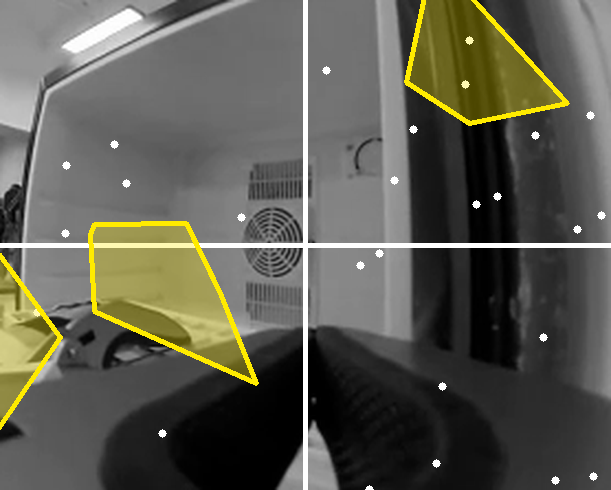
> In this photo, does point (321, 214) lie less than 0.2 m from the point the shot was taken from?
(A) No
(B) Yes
A
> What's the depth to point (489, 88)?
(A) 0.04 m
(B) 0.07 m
B
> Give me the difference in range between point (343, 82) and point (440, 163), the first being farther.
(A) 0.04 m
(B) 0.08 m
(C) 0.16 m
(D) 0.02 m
C
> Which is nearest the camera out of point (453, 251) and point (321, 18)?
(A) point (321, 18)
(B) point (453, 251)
B
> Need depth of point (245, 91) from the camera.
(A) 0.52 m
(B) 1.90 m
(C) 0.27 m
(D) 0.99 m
C
